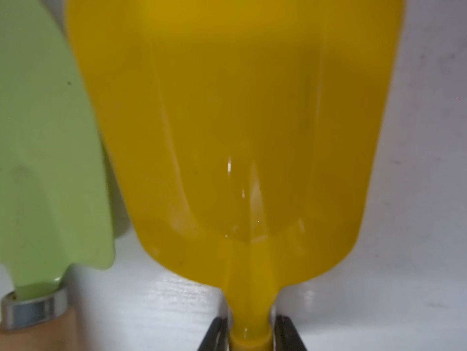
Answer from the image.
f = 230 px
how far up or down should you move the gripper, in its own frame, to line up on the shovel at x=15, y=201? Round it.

Up 5 cm

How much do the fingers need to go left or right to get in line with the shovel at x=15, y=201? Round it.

Left 8 cm

